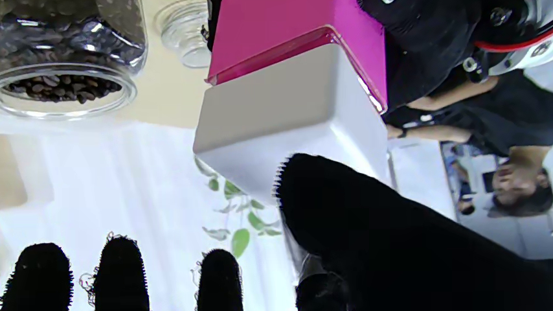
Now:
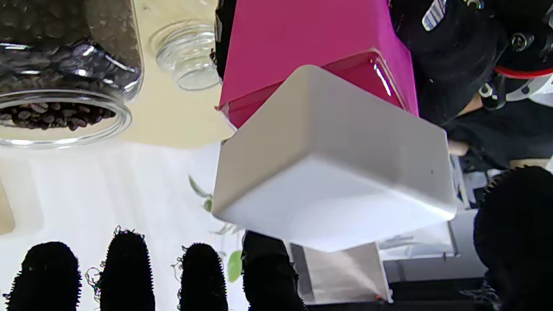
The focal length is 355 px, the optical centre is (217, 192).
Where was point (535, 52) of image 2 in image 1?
[512, 26]
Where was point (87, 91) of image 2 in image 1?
[96, 65]
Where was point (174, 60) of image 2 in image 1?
[178, 38]
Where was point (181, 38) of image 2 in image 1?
[185, 16]
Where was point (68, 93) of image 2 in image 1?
[78, 66]
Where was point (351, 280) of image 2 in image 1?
hidden
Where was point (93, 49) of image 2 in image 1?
[101, 26]
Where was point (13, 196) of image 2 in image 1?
[25, 171]
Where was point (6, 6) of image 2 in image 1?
out of view
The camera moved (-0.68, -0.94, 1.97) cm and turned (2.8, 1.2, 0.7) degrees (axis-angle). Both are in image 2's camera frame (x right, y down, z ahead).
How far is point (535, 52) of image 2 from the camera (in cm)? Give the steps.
In image 1: (512, 26)
Lens distortion: small
With the camera's turn undone = (512, 26) rotated by (-2.8, -1.2, -0.7) degrees = (492, 46)
Shift in x = 492 − 535 = -43 px
Pixels from centre = 492 − 217 = 275 px
Depth = (focal length × move right − pixels from centre × move ahead) ÷ shift = (355 × (-0.68) − 275 × 1.97) ÷ (-43) = (-241.4 − 541.75) ÷ (-43) = -783.15 ÷ (-43) = 18.2 cm
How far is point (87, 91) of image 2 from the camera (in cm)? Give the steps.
In image 1: (96, 65)
Lens distortion: small
With the camera's turn undone = (96, 65) rotated by (-2.8, -1.2, -0.7) degrees = (88, 85)
Shift in y = 85 − 91 = -6 px, too small to triangulate
Estimated depth ≈ 19.0 cm
